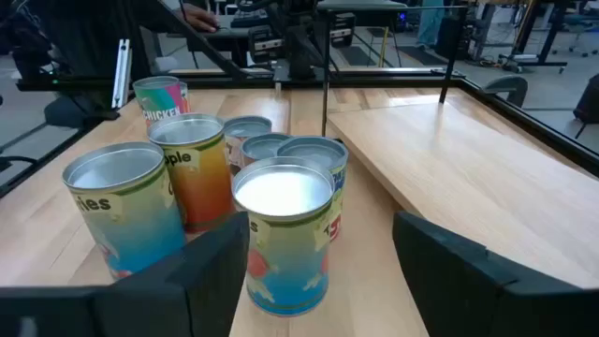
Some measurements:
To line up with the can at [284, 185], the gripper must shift left.
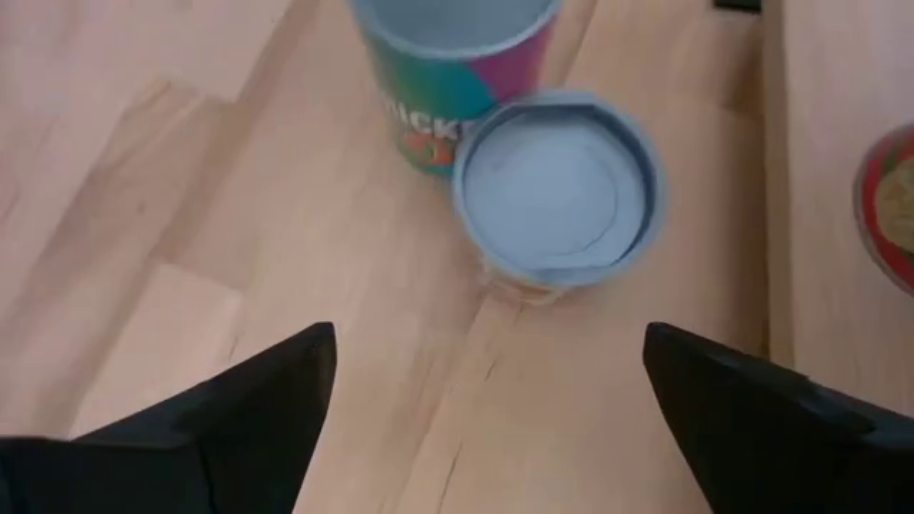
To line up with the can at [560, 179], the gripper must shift right.
